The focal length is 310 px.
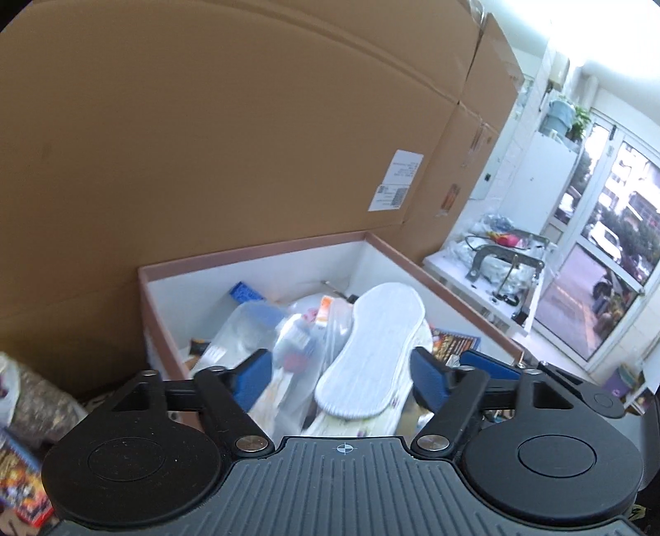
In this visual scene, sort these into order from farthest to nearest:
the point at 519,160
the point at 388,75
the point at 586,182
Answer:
the point at 586,182
the point at 519,160
the point at 388,75

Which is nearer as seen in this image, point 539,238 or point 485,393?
point 485,393

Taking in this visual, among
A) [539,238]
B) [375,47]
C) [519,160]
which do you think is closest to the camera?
[375,47]

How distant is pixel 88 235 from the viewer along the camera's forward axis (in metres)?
0.161

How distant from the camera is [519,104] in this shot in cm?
75.3

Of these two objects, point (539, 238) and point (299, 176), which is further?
point (539, 238)

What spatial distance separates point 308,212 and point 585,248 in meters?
2.412

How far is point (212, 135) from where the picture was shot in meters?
0.190

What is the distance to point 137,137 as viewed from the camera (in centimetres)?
15.0

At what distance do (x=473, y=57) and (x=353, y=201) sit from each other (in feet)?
0.964

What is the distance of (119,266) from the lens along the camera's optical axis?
0.638 feet

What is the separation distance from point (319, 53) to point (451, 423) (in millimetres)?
258

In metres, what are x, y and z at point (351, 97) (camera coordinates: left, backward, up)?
(-0.008, -0.252, 0.170)

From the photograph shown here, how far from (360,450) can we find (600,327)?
287.4cm

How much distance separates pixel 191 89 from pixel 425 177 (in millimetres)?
375

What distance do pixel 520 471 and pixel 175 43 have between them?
24.3 cm

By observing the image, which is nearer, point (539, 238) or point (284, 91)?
point (284, 91)

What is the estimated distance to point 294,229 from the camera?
1.055ft

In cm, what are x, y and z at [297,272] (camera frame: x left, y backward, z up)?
(5.2, -35.6, 0.9)

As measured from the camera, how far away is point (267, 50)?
0.171m

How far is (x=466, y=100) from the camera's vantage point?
0.391 metres

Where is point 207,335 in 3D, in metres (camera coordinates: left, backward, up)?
(0.143, -0.301, -0.058)

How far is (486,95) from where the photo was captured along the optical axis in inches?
16.88
